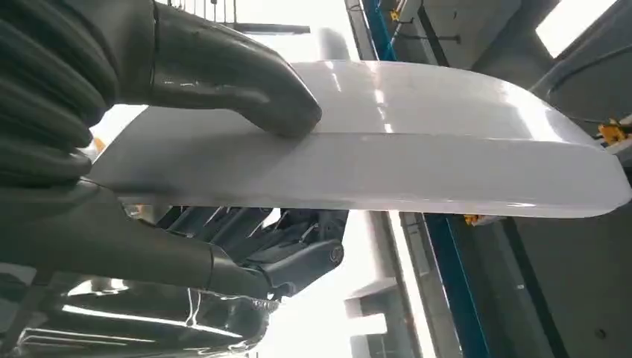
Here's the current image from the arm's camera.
Q1. Tell me if pixel <361, 191> is nearer to the camera than 200 millimeters.
A1. yep

Q2. Camera distance of pixel <249, 185>, in mm? No need to be exact.
A2. 109 millimeters

Q3. Please compute the straight-line distance between pixel <249, 185> and pixel <361, 191>. Answer in mm. No need to be exact.
A3. 38 millimeters

Q4. Find the distance between pixel <205, 189> and the camera. Answer in mm. No need to be exact.
A4. 109 millimeters

